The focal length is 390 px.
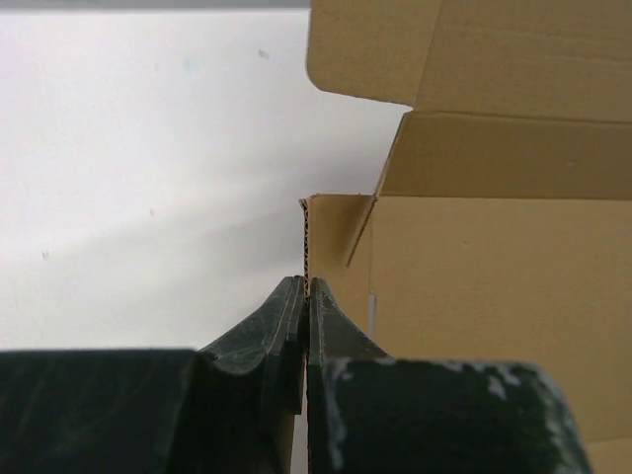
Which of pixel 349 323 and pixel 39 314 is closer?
pixel 349 323

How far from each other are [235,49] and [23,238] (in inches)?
10.80

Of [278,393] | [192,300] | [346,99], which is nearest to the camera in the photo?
[278,393]

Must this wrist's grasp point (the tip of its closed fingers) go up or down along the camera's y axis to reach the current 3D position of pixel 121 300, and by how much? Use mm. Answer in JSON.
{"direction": "down", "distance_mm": 25}

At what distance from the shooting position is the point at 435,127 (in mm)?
156

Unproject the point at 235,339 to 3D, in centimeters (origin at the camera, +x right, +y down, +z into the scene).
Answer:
(-1.9, 2.2, 8.5)

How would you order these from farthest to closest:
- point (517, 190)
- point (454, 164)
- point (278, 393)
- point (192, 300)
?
point (192, 300), point (517, 190), point (454, 164), point (278, 393)

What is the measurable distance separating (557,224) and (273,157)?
239 millimetres

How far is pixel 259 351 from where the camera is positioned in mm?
77

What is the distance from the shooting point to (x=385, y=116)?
0.441m

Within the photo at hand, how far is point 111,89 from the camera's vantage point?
0.338 m

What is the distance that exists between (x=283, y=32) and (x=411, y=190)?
32.8 cm

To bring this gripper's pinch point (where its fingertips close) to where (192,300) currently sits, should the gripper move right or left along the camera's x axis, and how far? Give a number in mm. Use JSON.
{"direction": "left", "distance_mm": 89}

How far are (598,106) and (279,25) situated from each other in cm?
38.9

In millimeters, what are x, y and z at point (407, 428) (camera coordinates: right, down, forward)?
(7, 15, 30)

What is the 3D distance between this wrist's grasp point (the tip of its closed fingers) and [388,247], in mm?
94

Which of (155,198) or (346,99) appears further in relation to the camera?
(346,99)

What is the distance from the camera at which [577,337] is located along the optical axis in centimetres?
25.4

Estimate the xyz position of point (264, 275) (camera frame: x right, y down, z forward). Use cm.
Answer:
(-4.5, 2.7, 30.9)

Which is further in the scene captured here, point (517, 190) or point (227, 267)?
point (227, 267)

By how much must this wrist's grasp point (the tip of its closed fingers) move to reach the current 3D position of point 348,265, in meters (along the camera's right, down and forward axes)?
(0.020, -0.003, 0.060)

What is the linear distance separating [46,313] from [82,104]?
180 millimetres

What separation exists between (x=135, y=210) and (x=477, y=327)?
26.0cm

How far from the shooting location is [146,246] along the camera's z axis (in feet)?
0.948

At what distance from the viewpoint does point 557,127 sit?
16.3 cm

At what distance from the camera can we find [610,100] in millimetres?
156

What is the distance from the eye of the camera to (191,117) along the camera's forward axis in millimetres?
353
